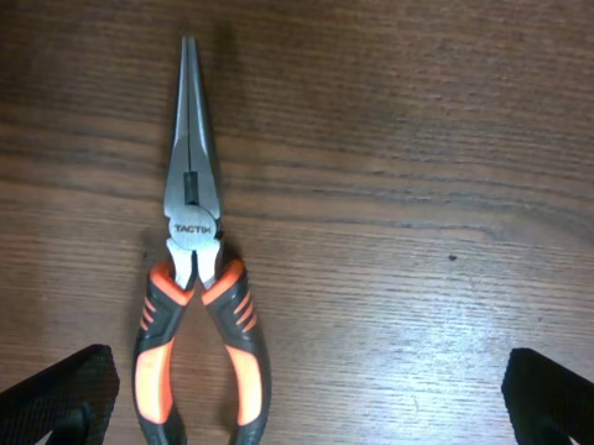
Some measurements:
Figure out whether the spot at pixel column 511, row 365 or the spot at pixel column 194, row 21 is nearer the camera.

the spot at pixel column 511, row 365

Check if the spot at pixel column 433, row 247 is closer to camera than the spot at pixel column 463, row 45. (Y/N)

N

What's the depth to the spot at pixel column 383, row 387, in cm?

17 centimeters

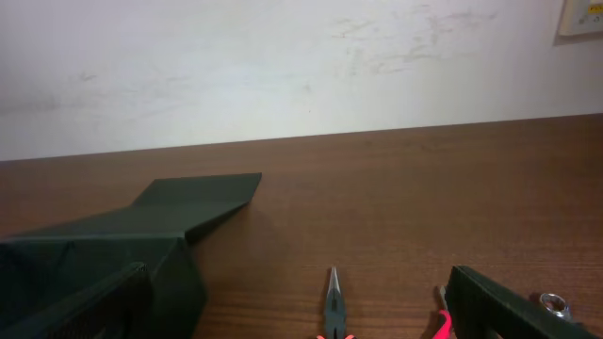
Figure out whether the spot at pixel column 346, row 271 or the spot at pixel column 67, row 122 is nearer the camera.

the spot at pixel column 346, row 271

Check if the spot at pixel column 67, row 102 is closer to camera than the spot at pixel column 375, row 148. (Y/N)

N

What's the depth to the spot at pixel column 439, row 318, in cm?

26 centimeters

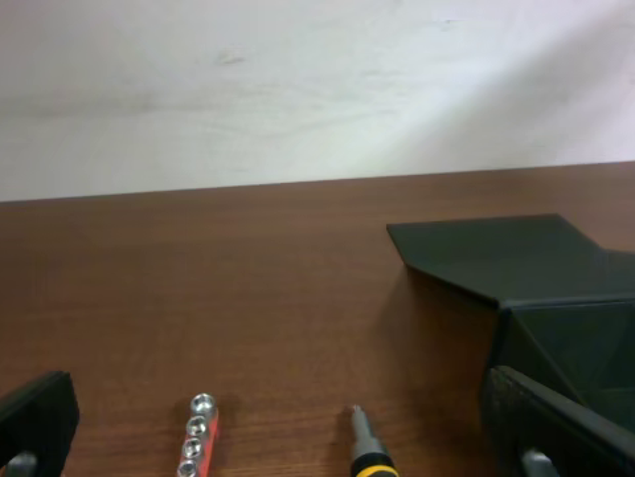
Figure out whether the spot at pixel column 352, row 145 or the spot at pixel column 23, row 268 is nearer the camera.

the spot at pixel column 23, row 268

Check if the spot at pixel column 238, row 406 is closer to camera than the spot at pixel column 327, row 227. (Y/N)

Y

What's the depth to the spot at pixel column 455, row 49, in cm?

57 centimeters

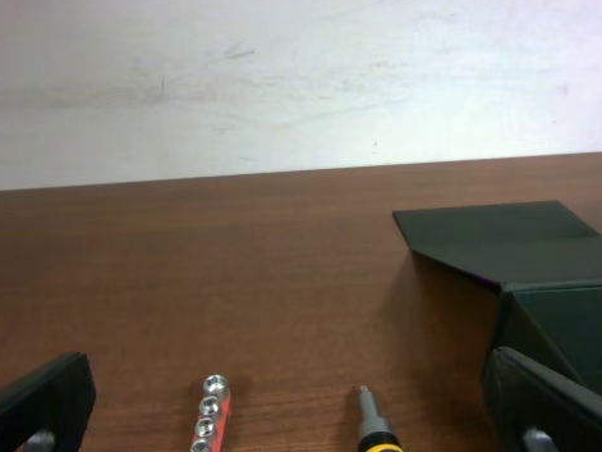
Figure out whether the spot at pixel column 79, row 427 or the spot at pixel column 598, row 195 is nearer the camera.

the spot at pixel column 79, row 427

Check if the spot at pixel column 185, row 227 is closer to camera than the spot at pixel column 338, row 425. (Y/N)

N

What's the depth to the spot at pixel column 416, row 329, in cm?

34 centimeters

